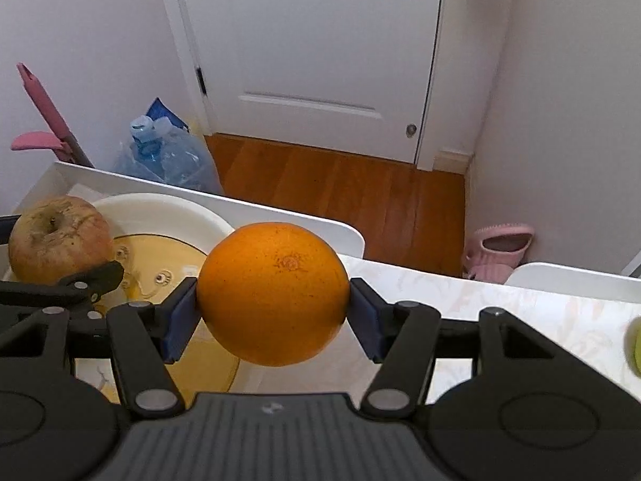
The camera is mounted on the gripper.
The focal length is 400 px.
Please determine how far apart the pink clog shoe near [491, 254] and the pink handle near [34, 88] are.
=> 70.7 cm
